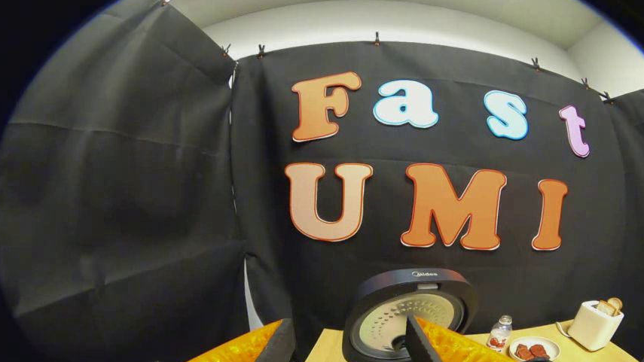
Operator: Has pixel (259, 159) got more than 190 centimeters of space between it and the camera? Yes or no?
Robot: No
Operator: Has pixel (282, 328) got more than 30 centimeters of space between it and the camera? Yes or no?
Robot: No
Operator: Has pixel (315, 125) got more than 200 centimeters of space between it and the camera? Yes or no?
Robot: No
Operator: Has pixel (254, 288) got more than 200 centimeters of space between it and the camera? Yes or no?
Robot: No
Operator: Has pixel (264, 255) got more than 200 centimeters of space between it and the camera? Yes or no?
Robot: No
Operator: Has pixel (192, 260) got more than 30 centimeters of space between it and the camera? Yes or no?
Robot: Yes
